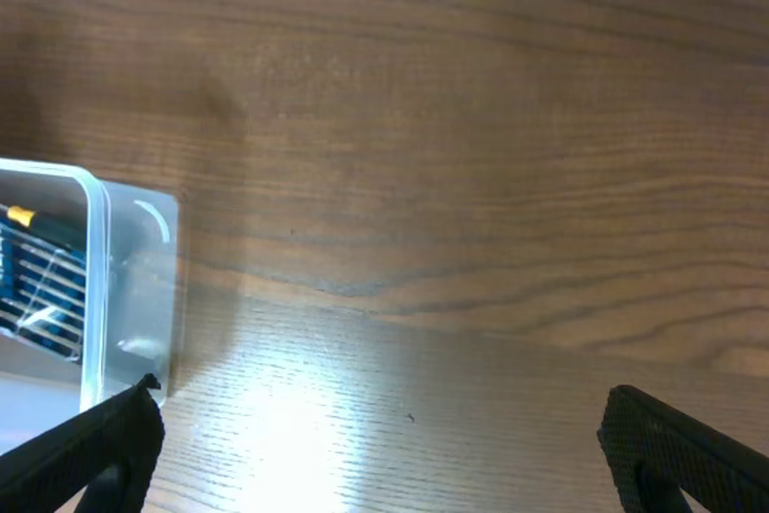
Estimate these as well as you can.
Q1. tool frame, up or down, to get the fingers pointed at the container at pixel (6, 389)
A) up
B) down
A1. B) down

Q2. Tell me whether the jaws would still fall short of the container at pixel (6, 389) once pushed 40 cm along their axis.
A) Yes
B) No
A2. B) No

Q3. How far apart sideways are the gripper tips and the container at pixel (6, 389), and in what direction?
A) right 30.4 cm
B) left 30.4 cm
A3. B) left 30.4 cm

